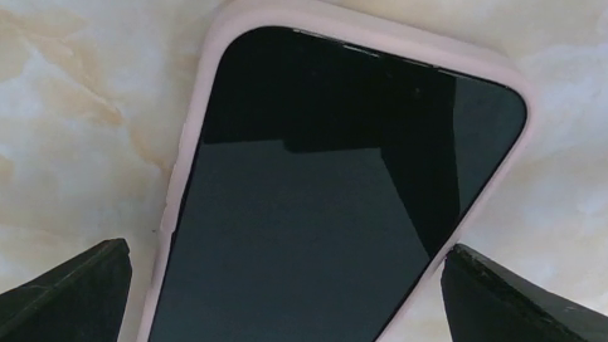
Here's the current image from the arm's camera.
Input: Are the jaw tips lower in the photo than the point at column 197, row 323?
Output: No.
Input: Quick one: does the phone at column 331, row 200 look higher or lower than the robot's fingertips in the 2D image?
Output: The phone at column 331, row 200 is higher in the 2D image.
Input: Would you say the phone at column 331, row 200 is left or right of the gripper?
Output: The answer is right.
